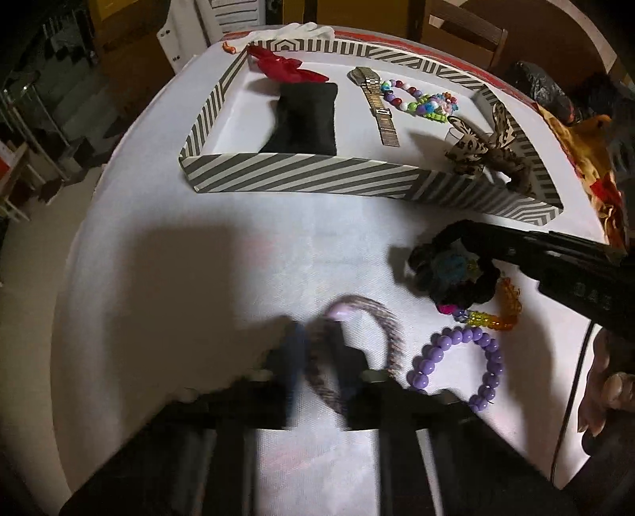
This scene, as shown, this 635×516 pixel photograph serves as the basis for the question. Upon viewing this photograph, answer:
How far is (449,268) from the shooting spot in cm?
12.1

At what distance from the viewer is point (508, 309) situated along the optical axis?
0.458ft

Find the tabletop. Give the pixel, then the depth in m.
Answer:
(179,278), 0.132 m

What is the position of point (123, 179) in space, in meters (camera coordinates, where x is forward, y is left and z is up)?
(0.155, 0.172, 0.077)

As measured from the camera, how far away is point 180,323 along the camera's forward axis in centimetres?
12.3

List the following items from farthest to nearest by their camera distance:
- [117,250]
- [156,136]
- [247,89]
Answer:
[247,89]
[156,136]
[117,250]

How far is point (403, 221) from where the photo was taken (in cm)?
15.7

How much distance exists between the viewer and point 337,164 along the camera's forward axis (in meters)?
0.129

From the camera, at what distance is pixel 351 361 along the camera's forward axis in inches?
3.46

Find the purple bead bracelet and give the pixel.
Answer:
(457, 365)

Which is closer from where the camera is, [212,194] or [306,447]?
[306,447]

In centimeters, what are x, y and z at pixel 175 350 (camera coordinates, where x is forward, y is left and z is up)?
(11.8, 8.2, -4.9)

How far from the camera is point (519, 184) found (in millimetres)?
147

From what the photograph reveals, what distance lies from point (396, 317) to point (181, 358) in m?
0.127

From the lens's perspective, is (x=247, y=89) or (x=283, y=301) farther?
(x=247, y=89)

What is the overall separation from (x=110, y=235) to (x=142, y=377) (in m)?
0.109

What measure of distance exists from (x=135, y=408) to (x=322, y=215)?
17.7cm

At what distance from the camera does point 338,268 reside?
0.465 ft

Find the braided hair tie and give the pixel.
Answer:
(381, 318)

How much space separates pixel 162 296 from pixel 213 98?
153mm
